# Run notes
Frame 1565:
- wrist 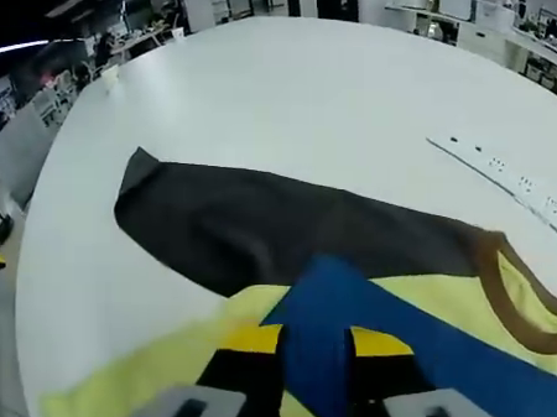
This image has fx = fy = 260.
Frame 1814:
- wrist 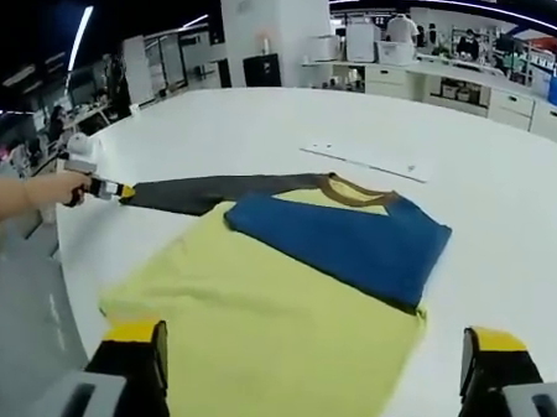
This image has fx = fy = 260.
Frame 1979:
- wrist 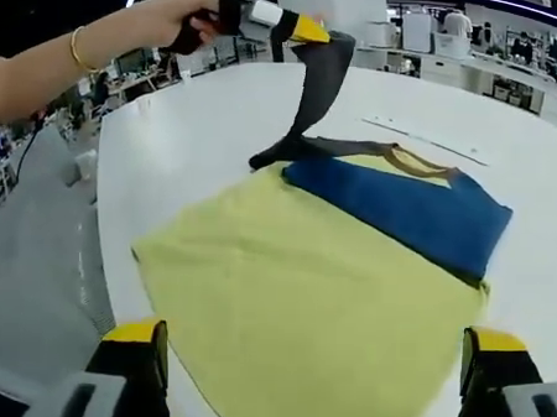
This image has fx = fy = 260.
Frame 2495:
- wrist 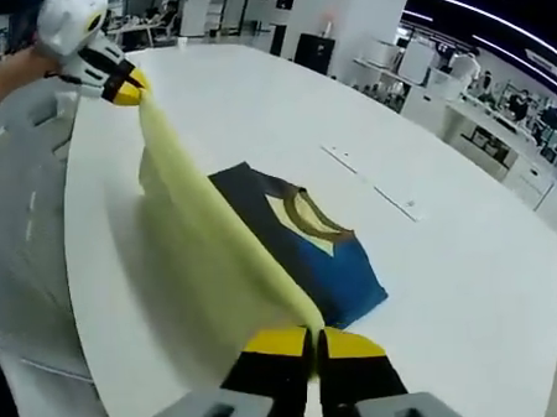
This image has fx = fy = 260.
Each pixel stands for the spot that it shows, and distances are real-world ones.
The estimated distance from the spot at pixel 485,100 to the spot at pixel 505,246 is 535.7 cm.
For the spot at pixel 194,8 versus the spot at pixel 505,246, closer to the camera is the spot at pixel 505,246.
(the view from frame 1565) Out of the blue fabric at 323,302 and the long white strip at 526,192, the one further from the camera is the long white strip.
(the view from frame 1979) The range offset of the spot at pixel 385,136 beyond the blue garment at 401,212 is 18.4 cm.
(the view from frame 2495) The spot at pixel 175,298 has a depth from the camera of 27.5 cm.
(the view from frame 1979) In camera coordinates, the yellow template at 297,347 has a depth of 18.8 cm.
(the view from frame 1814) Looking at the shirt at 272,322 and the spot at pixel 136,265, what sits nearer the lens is the shirt at 272,322.
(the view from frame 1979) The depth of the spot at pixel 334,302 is 21.2 cm.
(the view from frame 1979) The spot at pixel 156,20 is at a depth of 18.6 cm.
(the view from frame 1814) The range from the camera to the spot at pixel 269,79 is 263.7 cm.
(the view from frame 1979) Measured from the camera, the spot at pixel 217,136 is 58.5 cm away.
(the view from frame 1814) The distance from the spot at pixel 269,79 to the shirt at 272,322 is 283.5 cm.
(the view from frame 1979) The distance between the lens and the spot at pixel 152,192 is 43.8 cm.
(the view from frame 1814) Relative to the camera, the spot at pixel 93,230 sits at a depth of 46.8 cm.
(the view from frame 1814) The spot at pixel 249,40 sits 285.3 cm from the camera.
